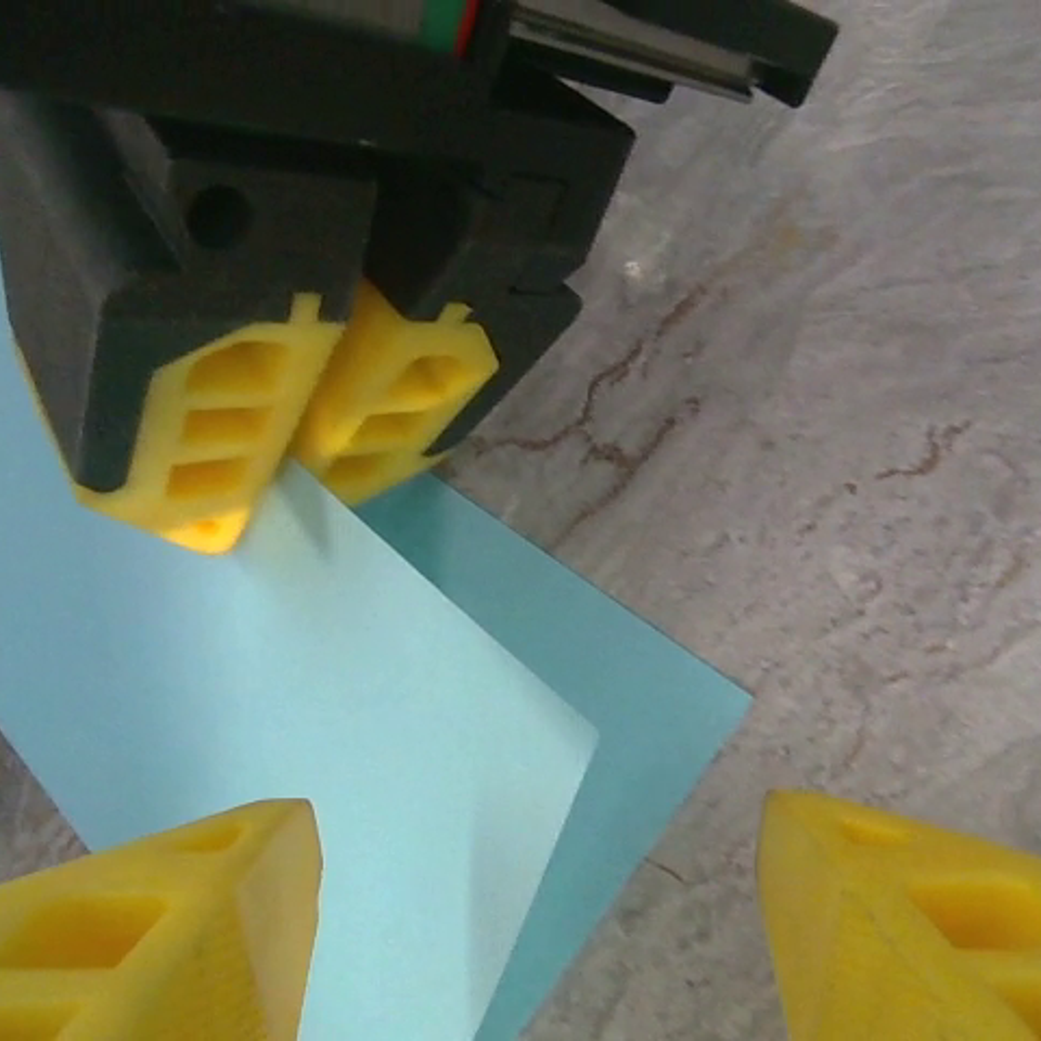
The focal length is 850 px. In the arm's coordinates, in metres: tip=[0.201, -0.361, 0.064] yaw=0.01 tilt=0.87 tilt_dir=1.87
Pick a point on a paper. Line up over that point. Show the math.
Paper: at (662, 705)
Spot straight below the gripper: (628, 847)
Error right in the picture ≈ 0.007 m
Error up in the picture ≈ 0.022 m
Picture right, in the arm's axes = (cos(yaw), sin(yaw)) = (cos(0.01), sin(0.01)) = (1.000, 0.010)
Picture up, in the arm's axes = (-sin(yaw), cos(yaw)) = (-0.010, 1.000)
Move = error right × picture right + error up × picture up = 0.007 × (1.000, 0.010) + 0.022 × (-0.010, 1.000) = (0.007, 0.022) m
Goal = tip + move = (0.201, -0.361) + (0.007, 0.022) = (0.208, -0.339) m
Length of the move = √(0.007² + 0.022²) = 0.023 m
Lined up already (within 0.02 m)? 0.023 ≥ 0.02, so no
